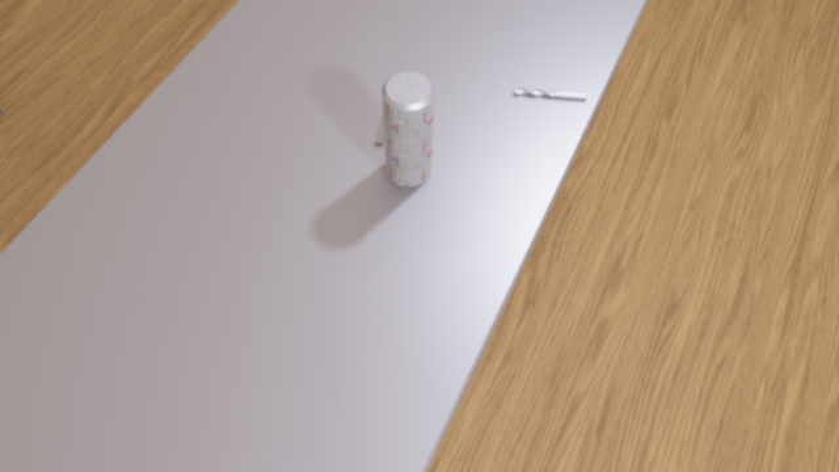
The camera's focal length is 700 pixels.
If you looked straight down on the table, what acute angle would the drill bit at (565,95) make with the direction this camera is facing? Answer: approx. 85 deg
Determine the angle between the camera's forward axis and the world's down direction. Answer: approx. 32 deg
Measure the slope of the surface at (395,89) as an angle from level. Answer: approx. 0 deg
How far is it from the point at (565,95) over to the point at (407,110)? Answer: approx. 11 in
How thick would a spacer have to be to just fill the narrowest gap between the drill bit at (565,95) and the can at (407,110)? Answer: approx. 6 in
